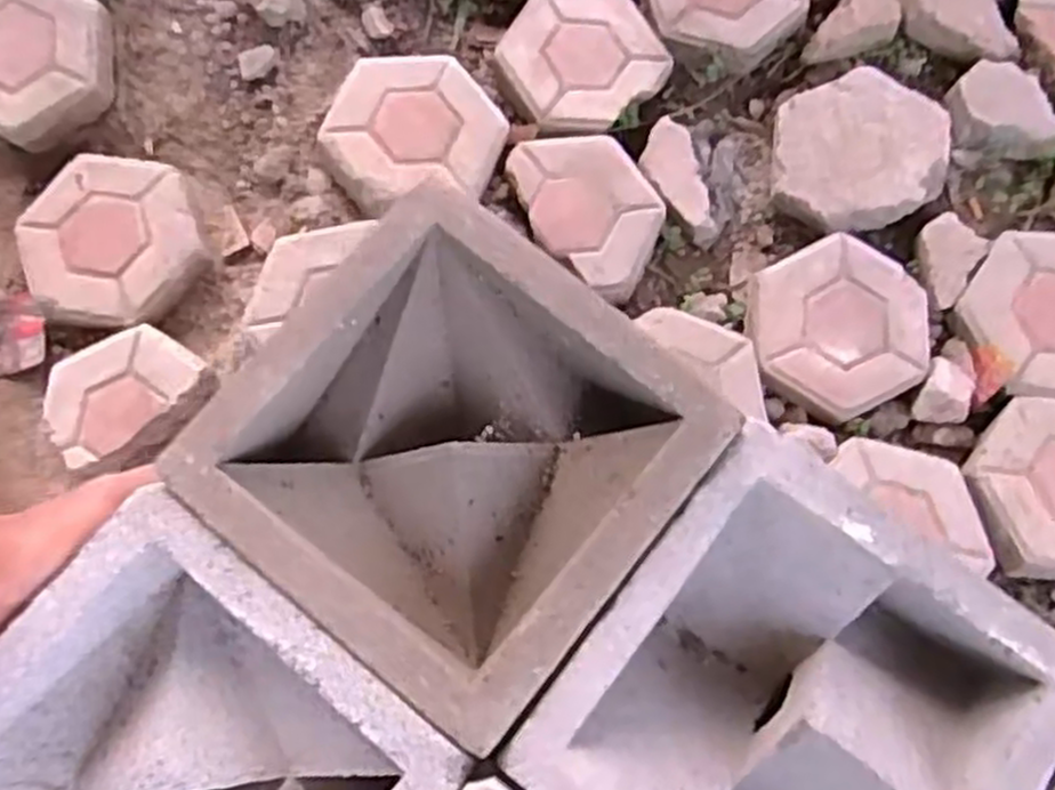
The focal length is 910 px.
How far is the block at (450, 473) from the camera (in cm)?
44.8
